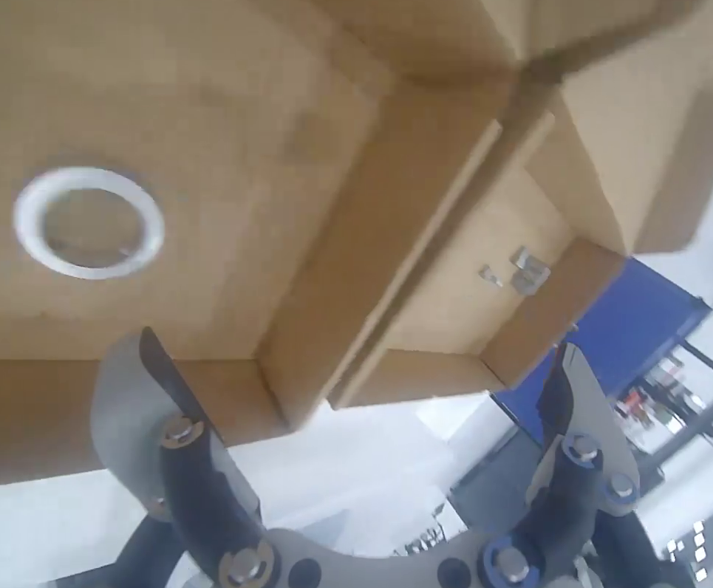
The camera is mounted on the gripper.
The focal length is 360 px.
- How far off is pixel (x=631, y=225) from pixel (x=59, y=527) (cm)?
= 55.9
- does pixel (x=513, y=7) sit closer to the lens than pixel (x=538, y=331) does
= yep
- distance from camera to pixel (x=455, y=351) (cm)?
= 43.0
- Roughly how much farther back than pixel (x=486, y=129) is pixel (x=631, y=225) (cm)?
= 17.5
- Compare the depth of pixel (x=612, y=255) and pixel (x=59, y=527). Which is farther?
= pixel (x=612, y=255)
